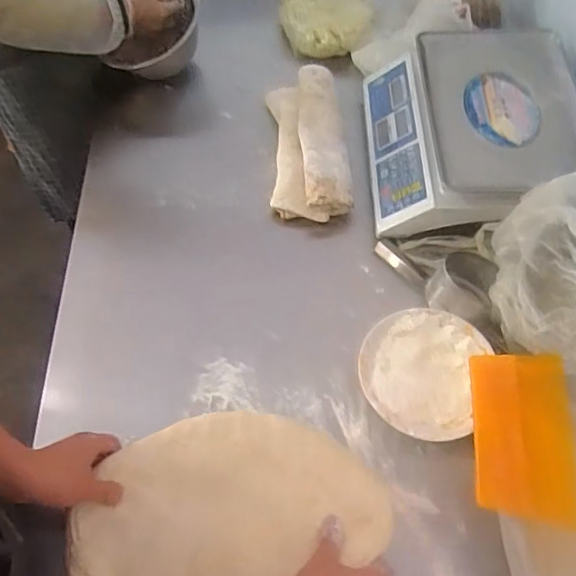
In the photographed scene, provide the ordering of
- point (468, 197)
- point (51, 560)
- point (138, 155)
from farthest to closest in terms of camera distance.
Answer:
point (138, 155) > point (468, 197) > point (51, 560)

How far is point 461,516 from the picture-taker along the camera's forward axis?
26.06 inches

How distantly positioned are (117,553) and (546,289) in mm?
563

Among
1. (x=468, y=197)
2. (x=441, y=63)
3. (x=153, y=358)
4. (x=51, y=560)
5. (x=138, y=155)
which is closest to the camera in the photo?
(x=51, y=560)

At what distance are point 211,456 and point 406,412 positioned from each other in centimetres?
24.4

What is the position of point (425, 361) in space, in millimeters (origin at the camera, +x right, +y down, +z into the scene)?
(173, 93, 719)

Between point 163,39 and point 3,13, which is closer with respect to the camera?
point 3,13

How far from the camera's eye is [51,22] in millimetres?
873

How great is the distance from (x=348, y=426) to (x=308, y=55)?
675mm

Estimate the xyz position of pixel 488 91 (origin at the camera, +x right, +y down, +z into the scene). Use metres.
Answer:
(0.286, -0.280, 0.812)

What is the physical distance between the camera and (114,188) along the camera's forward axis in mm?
1173

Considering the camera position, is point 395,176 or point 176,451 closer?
point 176,451

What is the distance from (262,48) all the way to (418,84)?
13.09 inches

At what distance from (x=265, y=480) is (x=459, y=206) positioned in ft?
1.45

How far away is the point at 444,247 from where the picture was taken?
837 mm

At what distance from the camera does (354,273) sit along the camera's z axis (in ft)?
2.74

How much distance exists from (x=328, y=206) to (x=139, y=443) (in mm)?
427

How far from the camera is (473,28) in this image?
87.5 centimetres

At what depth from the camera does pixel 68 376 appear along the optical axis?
989 millimetres

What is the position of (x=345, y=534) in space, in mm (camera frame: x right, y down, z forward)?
(63, 269, 623)

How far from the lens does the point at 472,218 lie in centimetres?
80.0

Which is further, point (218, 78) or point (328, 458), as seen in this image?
point (218, 78)

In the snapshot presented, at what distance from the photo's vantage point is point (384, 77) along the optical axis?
0.92m
